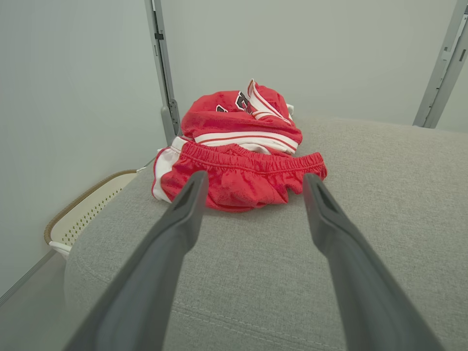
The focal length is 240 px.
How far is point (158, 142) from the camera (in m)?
0.93
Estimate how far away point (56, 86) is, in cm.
52.4
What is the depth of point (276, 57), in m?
0.84
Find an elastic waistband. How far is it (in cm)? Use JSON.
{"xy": [246, 160], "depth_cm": 27.9}
